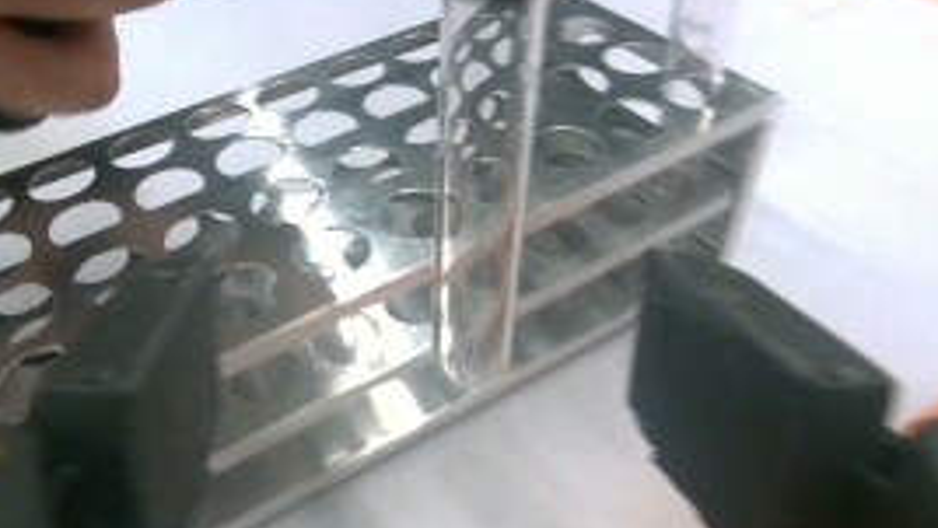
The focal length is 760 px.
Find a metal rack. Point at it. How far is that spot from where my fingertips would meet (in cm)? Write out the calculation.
Where the fingertips would meet: pixel (433, 372), depth ≈ 11.2 cm
Metal rack: pixel (274, 183), depth ≈ 19.9 cm
Forward = object depth - fingertip depth = 19.9 - 11.2 = 8.7 cm
Right of the fingertips ≈ -3.4 cm
Down from the fingertips ≈ -4.3 cm
Total distance = √(forward² + right² + down²) = √(8.7² + (-3.4)² + (-4.3)²) = 10.3 cm
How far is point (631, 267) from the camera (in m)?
0.24
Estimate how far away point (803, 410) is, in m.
0.07
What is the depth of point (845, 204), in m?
0.28
